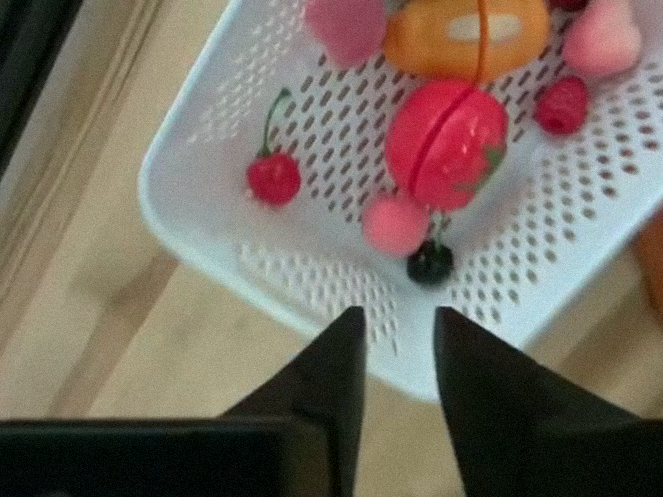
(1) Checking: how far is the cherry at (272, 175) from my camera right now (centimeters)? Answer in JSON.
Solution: {"answer_cm": 22.1}
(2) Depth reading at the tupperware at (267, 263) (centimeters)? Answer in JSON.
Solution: {"answer_cm": 18.5}
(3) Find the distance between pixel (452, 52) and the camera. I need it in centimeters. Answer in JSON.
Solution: {"answer_cm": 18.2}
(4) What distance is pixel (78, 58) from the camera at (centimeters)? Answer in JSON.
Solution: {"answer_cm": 21.7}
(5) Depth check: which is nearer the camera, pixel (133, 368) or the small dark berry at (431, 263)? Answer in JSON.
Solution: {"answer": "small dark berry at (431, 263)"}
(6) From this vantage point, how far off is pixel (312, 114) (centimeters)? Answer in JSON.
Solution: {"answer_cm": 22.0}
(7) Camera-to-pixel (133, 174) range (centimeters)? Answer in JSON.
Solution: {"answer_cm": 23.5}
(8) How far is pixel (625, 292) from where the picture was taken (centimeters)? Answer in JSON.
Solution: {"answer_cm": 25.0}
